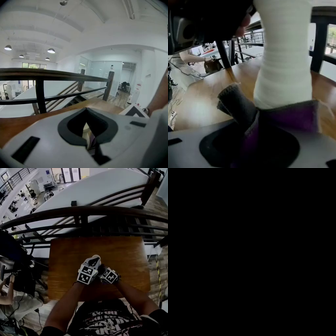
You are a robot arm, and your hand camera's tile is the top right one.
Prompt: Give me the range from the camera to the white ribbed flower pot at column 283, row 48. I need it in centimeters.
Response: 5.7

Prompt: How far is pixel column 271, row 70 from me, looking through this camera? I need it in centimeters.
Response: 7.4

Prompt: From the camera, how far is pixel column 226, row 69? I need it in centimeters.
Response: 45.6

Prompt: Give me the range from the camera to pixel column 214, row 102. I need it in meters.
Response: 0.237

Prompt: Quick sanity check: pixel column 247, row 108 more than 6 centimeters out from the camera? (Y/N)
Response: Y

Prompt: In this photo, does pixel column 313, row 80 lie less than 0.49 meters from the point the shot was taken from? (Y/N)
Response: Y

